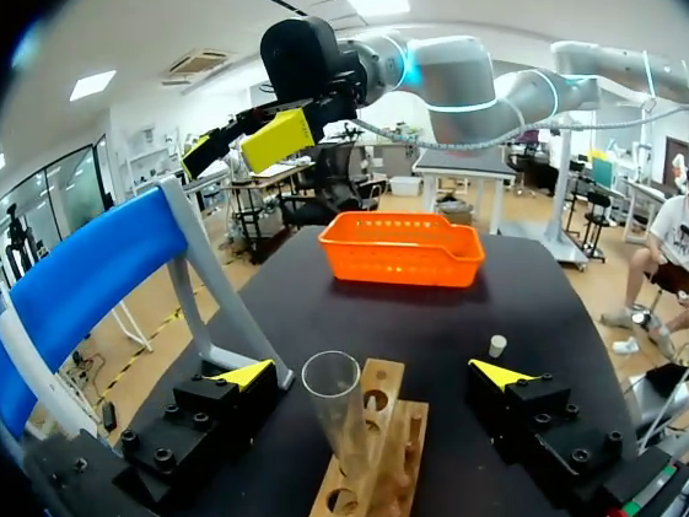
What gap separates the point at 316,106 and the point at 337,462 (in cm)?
24.1

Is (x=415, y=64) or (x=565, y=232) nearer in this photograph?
(x=415, y=64)

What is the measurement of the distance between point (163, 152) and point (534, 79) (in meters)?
5.173

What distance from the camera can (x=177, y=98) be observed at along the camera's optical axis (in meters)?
3.569

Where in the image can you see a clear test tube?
(332, 405)

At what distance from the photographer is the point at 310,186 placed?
2.988 meters

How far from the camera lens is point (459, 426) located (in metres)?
0.221

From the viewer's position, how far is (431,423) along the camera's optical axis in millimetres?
234

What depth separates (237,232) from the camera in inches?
108.28

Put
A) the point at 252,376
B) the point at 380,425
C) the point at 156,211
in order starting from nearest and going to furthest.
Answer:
the point at 252,376 → the point at 380,425 → the point at 156,211

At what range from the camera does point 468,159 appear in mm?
1839

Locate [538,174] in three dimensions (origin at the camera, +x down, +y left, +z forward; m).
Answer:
(-1.515, -3.318, 3.443)

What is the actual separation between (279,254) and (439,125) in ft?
1.534

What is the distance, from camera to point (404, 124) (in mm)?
3656

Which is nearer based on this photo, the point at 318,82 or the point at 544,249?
the point at 318,82

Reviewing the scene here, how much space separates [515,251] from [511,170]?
134.1cm

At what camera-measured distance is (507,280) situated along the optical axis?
435 millimetres

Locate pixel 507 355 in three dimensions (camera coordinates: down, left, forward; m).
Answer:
(0.134, -0.223, 0.291)
